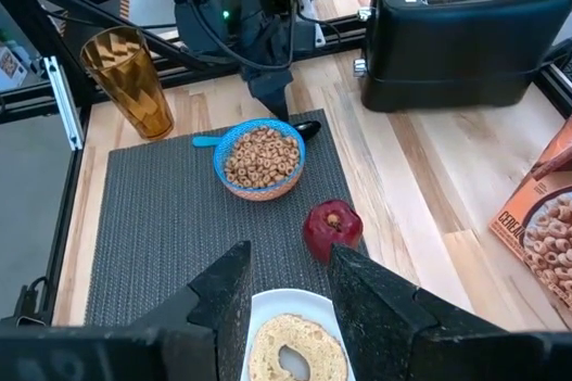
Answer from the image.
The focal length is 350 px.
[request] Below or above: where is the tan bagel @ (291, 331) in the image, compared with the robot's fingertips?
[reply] below
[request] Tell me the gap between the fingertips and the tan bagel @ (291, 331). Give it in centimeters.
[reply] approximately 30.2 cm
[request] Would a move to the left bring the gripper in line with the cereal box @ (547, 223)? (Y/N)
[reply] N
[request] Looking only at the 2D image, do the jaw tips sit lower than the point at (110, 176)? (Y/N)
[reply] Y
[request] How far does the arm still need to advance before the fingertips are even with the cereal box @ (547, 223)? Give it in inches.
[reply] approximately 9.0 in
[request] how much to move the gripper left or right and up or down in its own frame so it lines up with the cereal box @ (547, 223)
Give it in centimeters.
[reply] right: 28.7 cm / down: 9.3 cm
